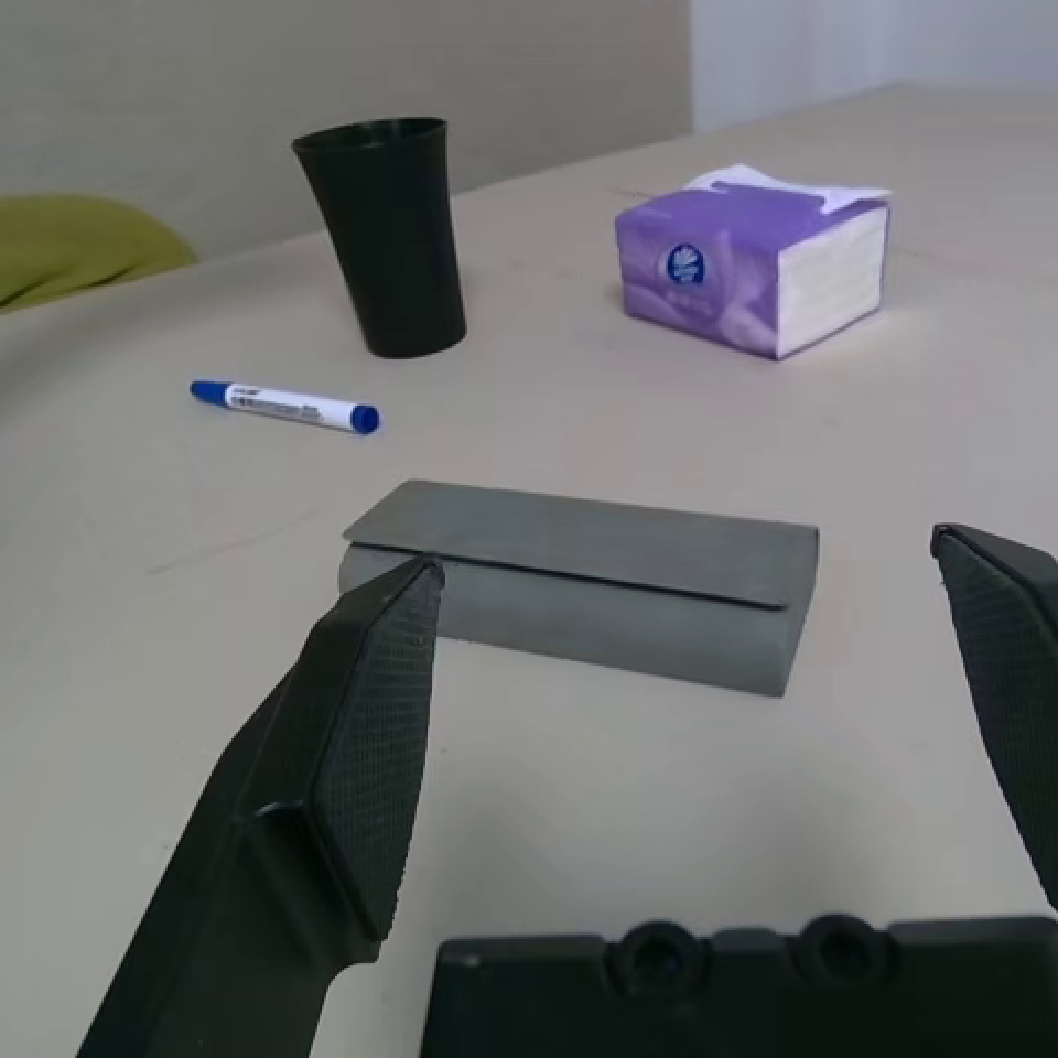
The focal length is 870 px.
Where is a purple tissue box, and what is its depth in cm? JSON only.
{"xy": [759, 270], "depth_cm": 43.5}
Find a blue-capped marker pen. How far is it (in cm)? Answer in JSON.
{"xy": [230, 395], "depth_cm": 46.3}
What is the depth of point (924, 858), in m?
0.218
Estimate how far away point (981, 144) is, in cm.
80.4
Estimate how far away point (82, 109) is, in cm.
89.6
